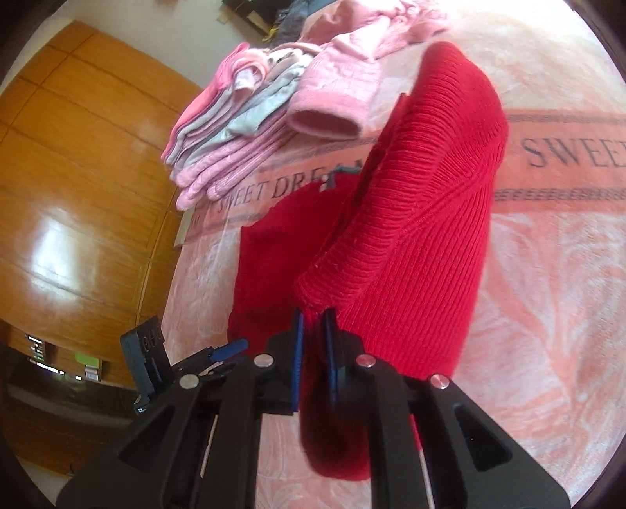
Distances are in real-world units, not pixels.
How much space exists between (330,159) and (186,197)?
1.227ft

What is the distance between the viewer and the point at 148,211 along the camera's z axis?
1376 millimetres

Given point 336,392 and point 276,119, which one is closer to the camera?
point 336,392

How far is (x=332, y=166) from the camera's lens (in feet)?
1.078

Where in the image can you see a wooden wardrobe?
[77,195]

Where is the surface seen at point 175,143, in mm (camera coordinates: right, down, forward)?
(-343, -283, 476)

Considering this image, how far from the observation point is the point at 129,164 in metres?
1.227

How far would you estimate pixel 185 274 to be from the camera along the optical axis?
57.0cm

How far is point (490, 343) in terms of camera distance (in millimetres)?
144

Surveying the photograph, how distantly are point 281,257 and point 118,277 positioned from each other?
1.546 meters

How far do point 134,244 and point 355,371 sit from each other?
1742 mm

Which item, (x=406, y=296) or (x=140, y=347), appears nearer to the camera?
(x=406, y=296)

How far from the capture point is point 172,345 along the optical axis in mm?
500

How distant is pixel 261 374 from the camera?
0.071m

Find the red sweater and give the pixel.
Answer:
(421, 220)

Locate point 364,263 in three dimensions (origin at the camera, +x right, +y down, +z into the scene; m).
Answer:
(0.024, 0.003, 0.114)

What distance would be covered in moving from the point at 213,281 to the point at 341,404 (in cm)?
42.5

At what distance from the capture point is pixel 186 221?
1.513 meters

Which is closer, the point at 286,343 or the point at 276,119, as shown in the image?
the point at 286,343
